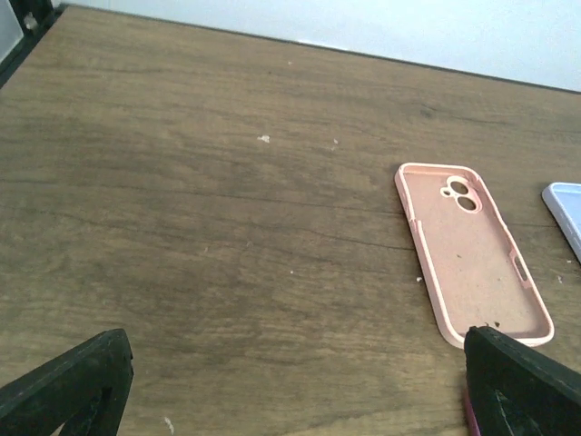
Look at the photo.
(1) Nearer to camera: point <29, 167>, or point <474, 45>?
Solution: point <29, 167>
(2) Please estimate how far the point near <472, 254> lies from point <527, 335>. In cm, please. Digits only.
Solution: 6.3
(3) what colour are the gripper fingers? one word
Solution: Black
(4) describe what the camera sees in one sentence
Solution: A pink phone case lies on a brown wood-grain surface, with a light blue item partly in view at the right and two dark gripper fingers at the bottom.
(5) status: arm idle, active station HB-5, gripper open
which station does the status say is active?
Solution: Station HB-5
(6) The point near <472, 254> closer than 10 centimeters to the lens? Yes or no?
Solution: No
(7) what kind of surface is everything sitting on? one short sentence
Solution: It's a brown wood-grain surface.
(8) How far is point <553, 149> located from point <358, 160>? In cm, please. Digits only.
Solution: 22.8
